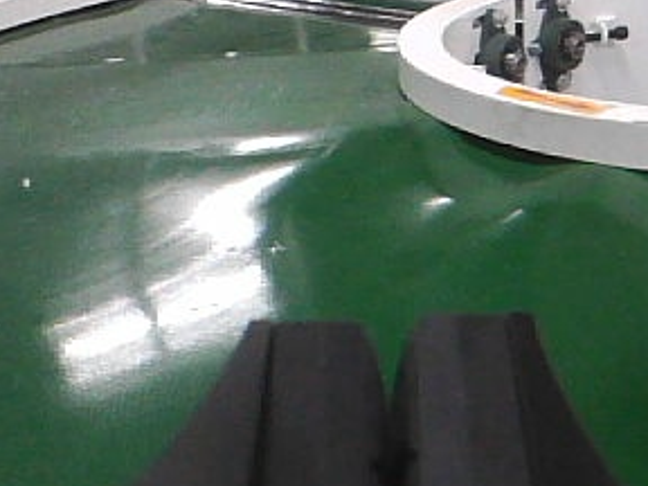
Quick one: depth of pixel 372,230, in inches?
25.1 inches.

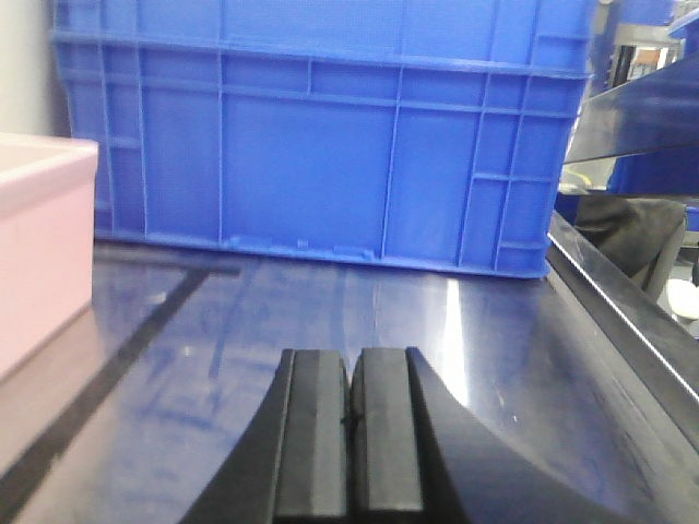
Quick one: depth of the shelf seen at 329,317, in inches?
14.7 inches.

